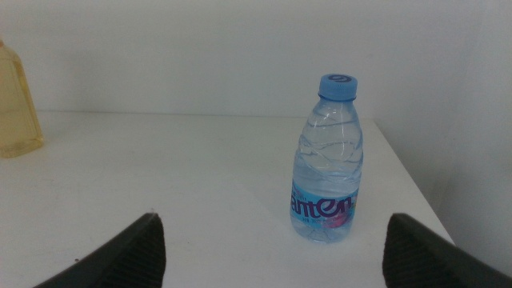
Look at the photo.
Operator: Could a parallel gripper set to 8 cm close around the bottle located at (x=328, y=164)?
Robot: Yes
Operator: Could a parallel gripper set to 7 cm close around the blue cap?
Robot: Yes
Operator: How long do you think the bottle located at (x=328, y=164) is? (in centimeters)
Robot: Around 16.6 cm long.
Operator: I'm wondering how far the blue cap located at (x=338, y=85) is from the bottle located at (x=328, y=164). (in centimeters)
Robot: Around 7.3 cm.
